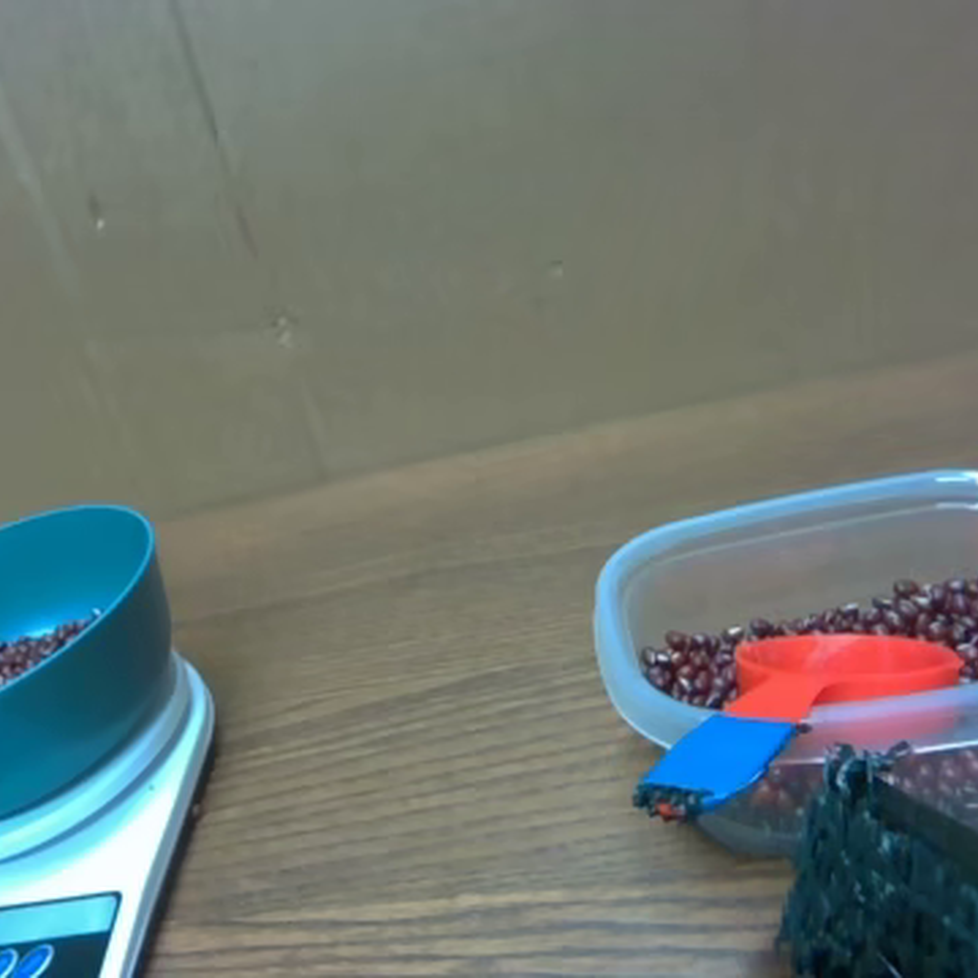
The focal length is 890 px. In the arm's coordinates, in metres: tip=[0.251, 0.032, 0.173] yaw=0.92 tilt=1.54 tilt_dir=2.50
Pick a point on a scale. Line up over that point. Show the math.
Scale: pixel (47, 900)
Going straight down, the gripper lands: below the image
Offset right in the image ≈ -0.176 m
Offset up in the image ≈ 0.152 m
Image right, in the arm's axes = (cos(yaw), sin(yaw)) = (cos(0.92), sin(0.92)) = (0.606, 0.796)
Image up, in the arm's axes = (-sin(yaw), cos(yaw)) = (-0.796, 0.606)
Move = offset right · image right + offset up · image up = -0.176 · (0.606, 0.796) + 0.152 · (-0.796, 0.606) = (-0.228, -0.048) m
New position = tip + move = (0.251, 0.032) + (-0.228, -0.048) = (0.023, -0.016) m
Distance to move = √((-0.228)² + (-0.048)²) = 0.233 m
Lined up before moving (within 0.02 m)? 0.233 ≥ 0.02, so no
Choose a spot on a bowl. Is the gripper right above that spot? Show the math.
Bowl: pixel (66, 566)
Going straight down, the gripper lands: below the image
Offset right in the image ≈ -0.200 m
Offset up in the image ≈ 0.312 m
Image right, in the arm's axes = (cos(yaw), sin(yaw)) = (cos(0.92), sin(0.92)) = (0.606, 0.796)
Image up, in the arm's axes = (-sin(yaw), cos(yaw)) = (-0.796, 0.606)
Move = offset right · image right + offset up · image up = -0.200 · (0.606, 0.796) + 0.312 · (-0.796, 0.606) = (-0.370, 0.030) m
New position = tip + move = (0.251, 0.032) + (-0.370, 0.030) = (-0.119, 0.062) m
Distance to move = √((-0.370)² + 0.030²) = 0.371 m
Lined up (within 0.02 m)? 0.371 ≥ 0.02, so no
